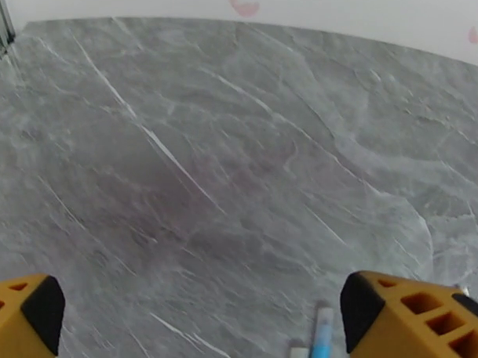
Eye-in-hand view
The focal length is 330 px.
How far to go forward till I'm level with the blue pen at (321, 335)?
Only counting the approach direction, the blue pen at (321, 335) is forward of the fingertip plane by 0.06 m.
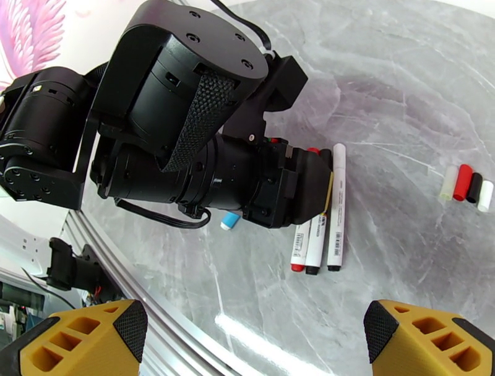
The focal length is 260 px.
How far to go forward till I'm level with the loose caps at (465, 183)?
Only counting the approach direction, the loose caps at (465, 183) is forward of the fingertip plane by 0.13 m.
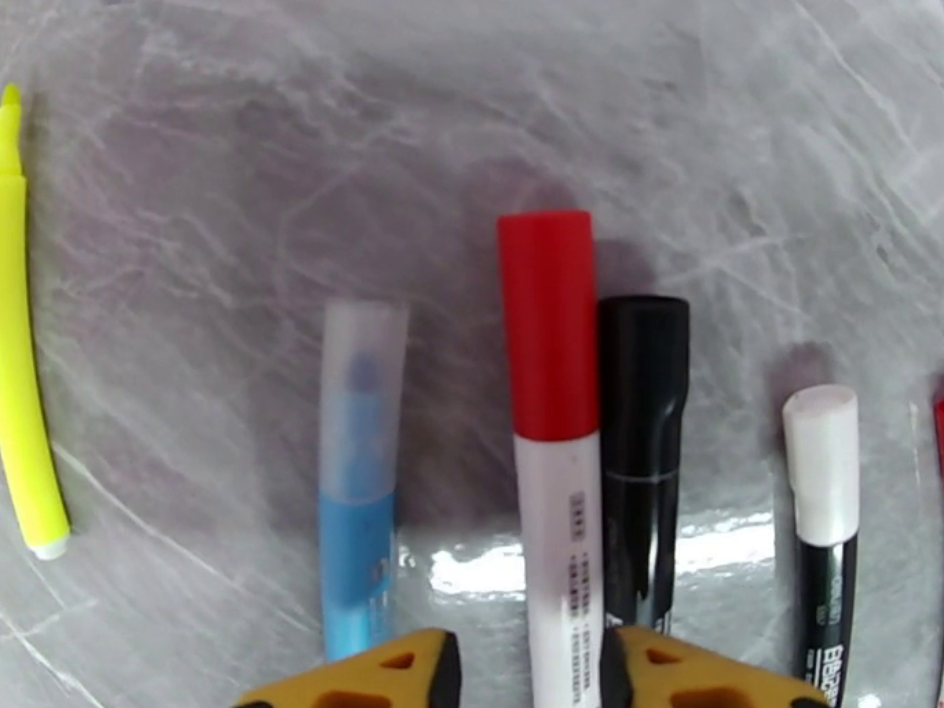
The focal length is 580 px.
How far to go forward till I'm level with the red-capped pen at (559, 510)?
Only counting the approach direction, the red-capped pen at (559, 510) is forward of the fingertip plane by 0.02 m.
